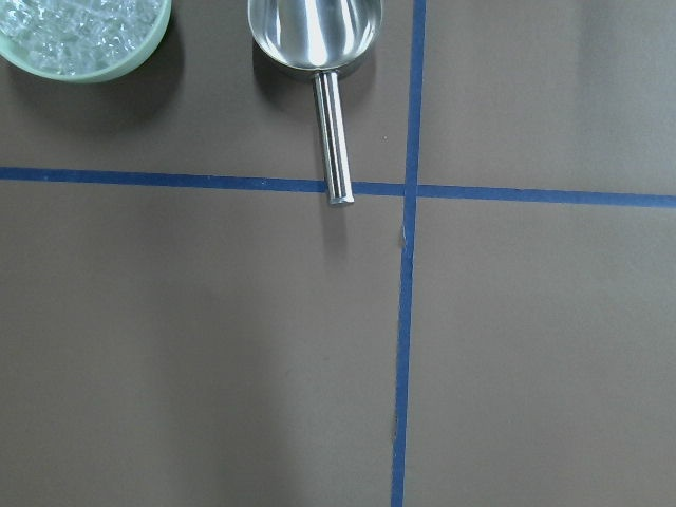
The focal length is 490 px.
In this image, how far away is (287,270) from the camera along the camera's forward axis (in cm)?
39.0

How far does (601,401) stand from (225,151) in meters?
0.37

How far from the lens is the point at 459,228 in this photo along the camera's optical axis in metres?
0.39

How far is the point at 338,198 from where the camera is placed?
1.087ft

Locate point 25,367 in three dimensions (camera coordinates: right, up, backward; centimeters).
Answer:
(-24.7, -9.1, -38.4)

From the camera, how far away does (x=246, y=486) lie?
0.39 meters

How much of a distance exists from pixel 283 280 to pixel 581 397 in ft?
0.86

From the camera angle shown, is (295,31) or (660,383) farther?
(660,383)

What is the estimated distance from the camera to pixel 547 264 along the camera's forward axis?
1.303 feet

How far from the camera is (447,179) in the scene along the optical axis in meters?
0.39

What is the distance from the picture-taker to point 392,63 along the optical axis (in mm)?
389

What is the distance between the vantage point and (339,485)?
0.40m

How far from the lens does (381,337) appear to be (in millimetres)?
394

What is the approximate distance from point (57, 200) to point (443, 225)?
30.5 centimetres

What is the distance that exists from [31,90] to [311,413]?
13.23 inches

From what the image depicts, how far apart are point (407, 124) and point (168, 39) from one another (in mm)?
199

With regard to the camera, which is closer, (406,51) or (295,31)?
(295,31)

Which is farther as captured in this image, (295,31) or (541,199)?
(541,199)

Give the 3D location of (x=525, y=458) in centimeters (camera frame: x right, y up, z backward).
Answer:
(15.2, -17.0, -40.0)

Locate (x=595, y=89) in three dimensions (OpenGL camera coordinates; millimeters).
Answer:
(207, 132, -395)

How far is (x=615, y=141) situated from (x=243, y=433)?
0.38 metres
